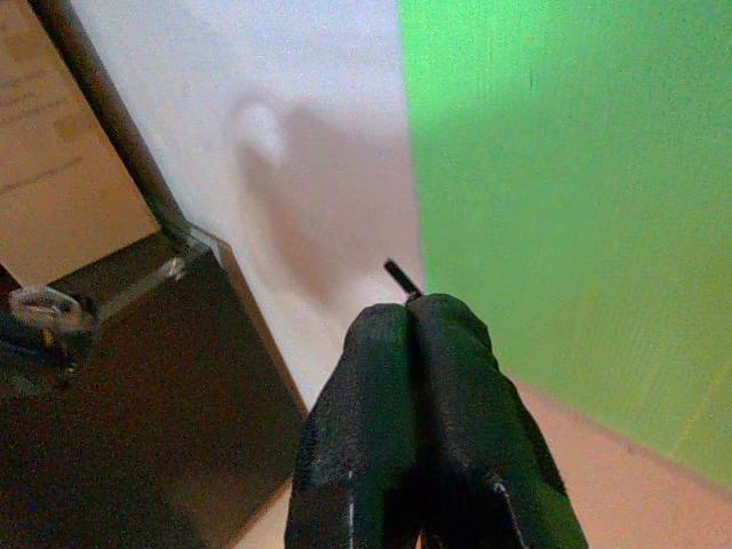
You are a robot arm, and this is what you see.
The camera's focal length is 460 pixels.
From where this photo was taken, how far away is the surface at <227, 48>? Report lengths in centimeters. I'd estimate 31.9 cm.
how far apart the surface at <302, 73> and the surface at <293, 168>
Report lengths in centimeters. The distance is about 8.6 cm.
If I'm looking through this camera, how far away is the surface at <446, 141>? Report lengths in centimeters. Somewhere near 22.1 cm.
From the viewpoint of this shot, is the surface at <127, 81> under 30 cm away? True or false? False.
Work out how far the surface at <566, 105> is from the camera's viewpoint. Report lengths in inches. 6.7 in from the camera.
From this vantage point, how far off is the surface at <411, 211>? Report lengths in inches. The depth is 10.7 in.
